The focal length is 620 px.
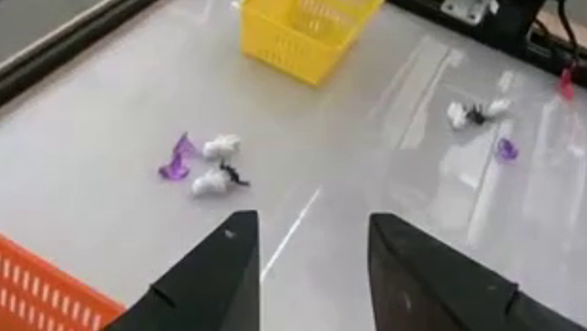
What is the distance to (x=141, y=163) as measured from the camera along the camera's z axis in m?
0.493

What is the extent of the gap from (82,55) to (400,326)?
0.541m

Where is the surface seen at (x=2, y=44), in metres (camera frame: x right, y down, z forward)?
(-0.939, -0.391, 1.909)

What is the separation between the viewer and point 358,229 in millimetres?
503

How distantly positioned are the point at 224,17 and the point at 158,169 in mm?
250

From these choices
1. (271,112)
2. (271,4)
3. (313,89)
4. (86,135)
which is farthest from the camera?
(271,4)

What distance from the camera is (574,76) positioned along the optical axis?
0.762 meters

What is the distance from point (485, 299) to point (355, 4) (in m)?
0.654

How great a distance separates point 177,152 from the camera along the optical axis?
0.509 meters

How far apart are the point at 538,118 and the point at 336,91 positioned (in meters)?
0.234

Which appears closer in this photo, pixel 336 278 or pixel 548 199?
pixel 336 278

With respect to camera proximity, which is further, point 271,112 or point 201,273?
point 271,112

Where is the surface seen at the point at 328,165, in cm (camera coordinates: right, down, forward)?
(3.0, -0.1, 54.7)

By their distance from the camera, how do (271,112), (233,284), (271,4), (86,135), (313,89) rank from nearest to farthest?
(233,284), (86,135), (271,112), (313,89), (271,4)

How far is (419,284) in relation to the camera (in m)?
0.082

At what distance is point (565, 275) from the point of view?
526 mm

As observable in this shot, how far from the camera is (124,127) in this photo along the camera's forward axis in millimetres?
516

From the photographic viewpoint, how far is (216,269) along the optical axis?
0.269 ft

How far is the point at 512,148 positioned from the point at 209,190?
0.325 metres

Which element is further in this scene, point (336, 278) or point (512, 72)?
point (512, 72)

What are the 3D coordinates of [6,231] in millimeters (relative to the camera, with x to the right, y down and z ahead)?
(-200, 46, 418)

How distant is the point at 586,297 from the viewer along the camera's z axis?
51.3cm

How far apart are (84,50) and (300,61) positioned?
8.25 inches
